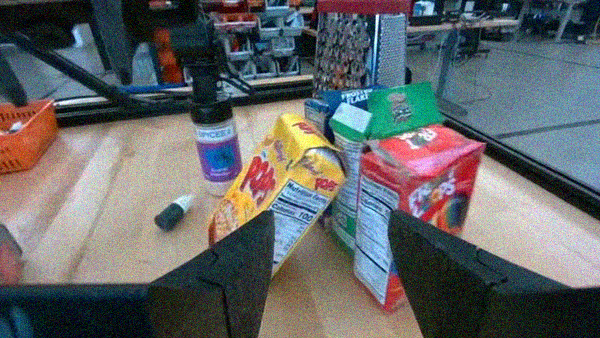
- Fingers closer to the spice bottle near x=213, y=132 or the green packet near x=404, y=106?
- That would be the green packet.
